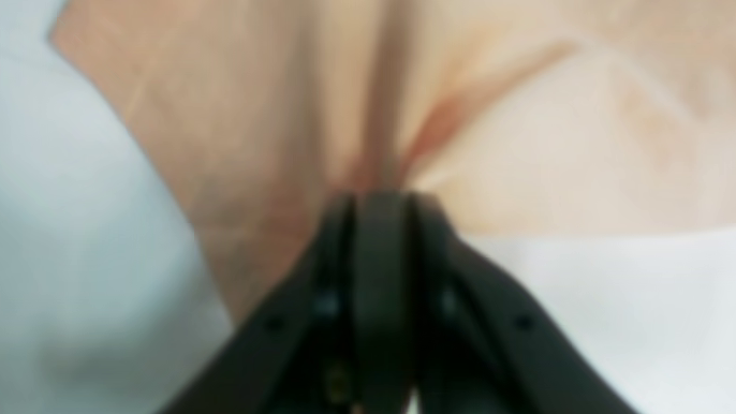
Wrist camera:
- Straight-line distance, the surface at x=300, y=310 to the surface at x=730, y=266 (centimetres)?
= 16.5
- Camera-to-surface at x=372, y=1 range (centimetres)?
= 13.9
- Seen from the camera, which is farther off, the surface at x=309, y=277 or the surface at x=716, y=250?
= surface at x=716, y=250
- Which object has the greater depth, the surface at x=261, y=408 or the surface at x=690, y=254?
= surface at x=690, y=254
